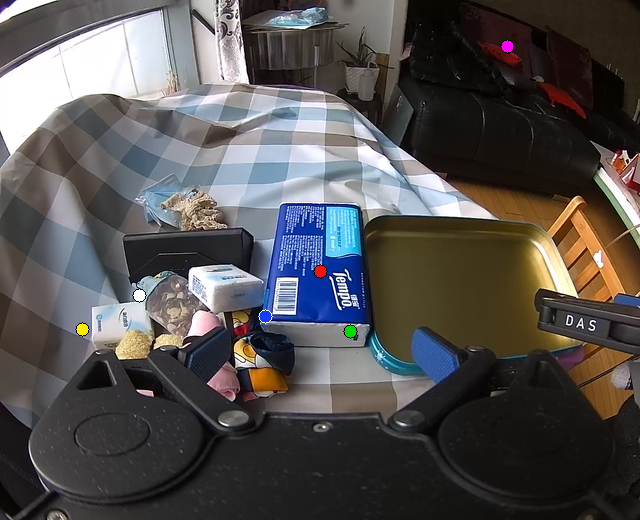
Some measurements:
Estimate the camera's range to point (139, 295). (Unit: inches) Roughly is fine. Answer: 13 inches
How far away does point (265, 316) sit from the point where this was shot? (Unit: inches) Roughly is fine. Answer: 10 inches
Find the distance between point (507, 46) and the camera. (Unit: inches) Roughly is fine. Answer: 54 inches
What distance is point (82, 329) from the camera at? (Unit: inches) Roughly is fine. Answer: 11 inches
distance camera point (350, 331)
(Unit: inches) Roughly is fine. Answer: 10 inches
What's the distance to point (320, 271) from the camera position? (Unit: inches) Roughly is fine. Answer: 11 inches
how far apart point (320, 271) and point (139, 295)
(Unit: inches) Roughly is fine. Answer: 9 inches
